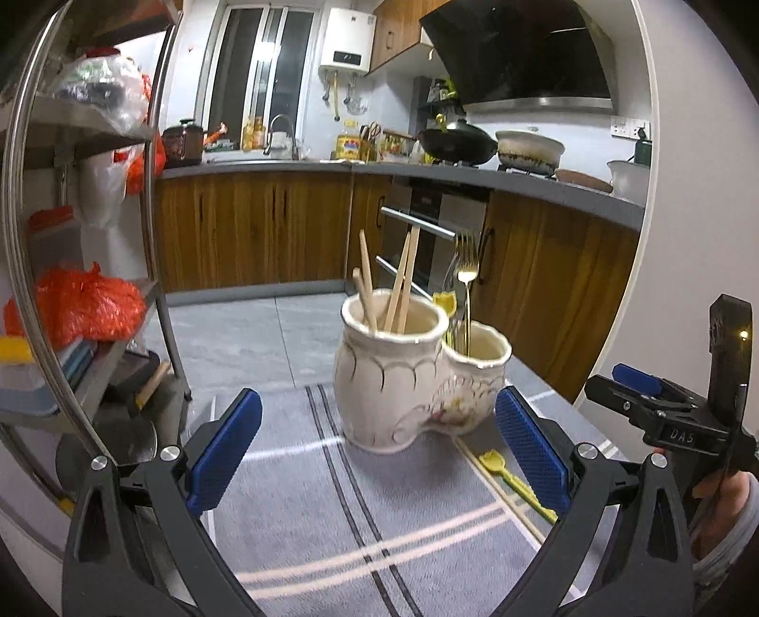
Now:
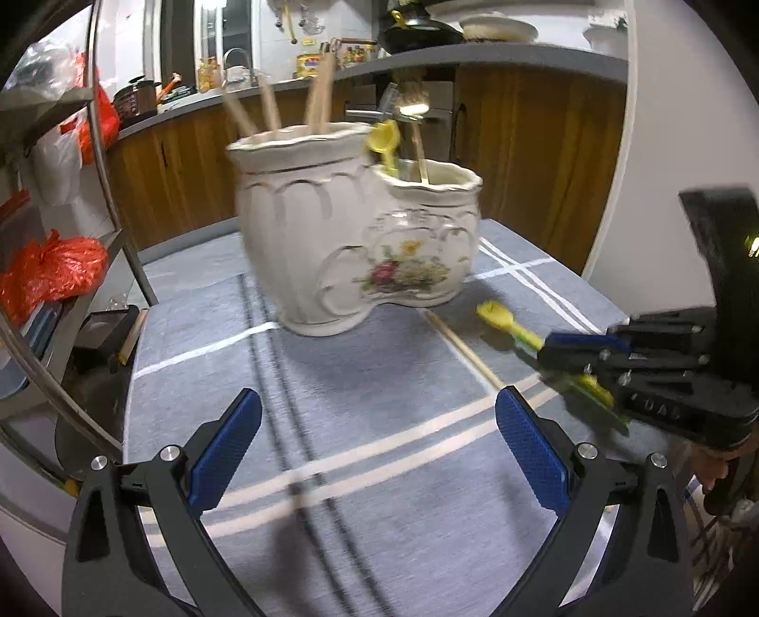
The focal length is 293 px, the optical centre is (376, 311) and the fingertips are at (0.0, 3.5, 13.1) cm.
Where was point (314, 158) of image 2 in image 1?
[412, 350]
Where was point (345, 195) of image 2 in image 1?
[426, 374]
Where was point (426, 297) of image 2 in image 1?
[458, 430]
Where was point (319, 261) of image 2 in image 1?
[402, 415]
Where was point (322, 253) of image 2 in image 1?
[404, 410]
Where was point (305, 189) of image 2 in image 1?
[403, 371]
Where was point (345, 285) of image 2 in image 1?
[410, 427]
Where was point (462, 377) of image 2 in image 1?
[480, 489]
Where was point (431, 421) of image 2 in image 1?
[458, 517]
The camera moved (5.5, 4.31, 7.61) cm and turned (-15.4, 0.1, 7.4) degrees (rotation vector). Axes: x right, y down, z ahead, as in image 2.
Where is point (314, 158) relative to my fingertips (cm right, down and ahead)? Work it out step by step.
Match in image 1: (412, 350)
Lens distortion: too large to triangulate
Depth ~ 12.5 cm
Right of the camera ~ -3.0 cm
Down from the camera ~ -7.4 cm
From the fingertips = (right, down, depth) - fingertips = (-3.0, -7.4, 12.5) - (0.0, 3.5, 13.1) = (-3.0, -10.9, -0.6) cm
Between the fingers? no
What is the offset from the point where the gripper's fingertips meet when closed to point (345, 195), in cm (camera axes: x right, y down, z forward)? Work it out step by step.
Match in image 1: (426, 374)
Lens distortion: too large to triangulate
Depth ~ 14.2 cm
Right of the camera ~ -1.6 cm
Down from the camera ~ -6.0 cm
From the fingertips = (right, down, depth) - fingertips = (-1.6, -6.0, 14.2) - (0.0, 3.5, 13.1) = (-1.6, -9.5, 1.1) cm
Between the fingers? no
